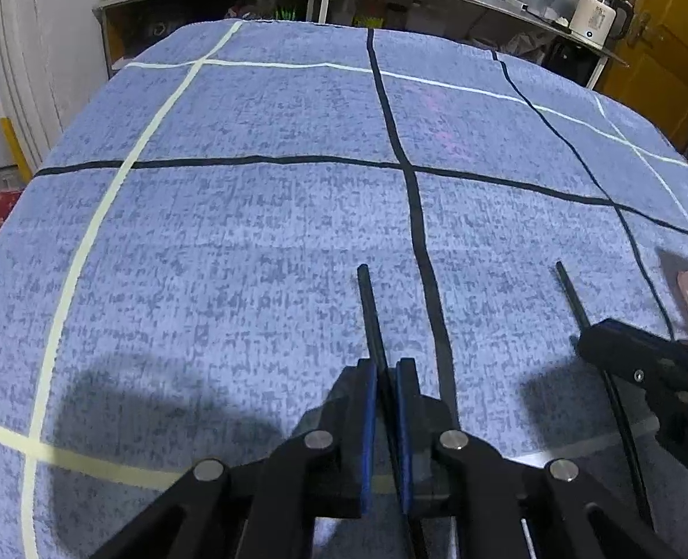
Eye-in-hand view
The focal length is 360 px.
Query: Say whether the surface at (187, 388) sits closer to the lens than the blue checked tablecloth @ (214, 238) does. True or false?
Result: True
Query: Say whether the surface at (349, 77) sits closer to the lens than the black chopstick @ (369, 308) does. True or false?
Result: False
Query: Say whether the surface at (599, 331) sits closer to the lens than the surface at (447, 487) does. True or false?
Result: False
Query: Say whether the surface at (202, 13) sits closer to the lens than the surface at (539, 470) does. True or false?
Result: False
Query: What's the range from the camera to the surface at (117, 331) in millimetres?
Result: Approximately 121 mm
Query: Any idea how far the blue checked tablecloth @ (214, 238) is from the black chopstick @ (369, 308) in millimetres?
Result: Approximately 75 mm
